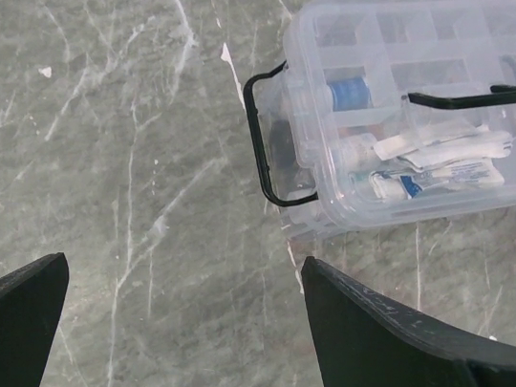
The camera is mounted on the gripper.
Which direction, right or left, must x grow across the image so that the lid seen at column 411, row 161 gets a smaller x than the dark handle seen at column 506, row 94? Right
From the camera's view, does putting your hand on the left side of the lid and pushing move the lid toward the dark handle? Yes
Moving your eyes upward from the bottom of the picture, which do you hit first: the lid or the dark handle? The lid
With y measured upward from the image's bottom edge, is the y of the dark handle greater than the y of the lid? Yes
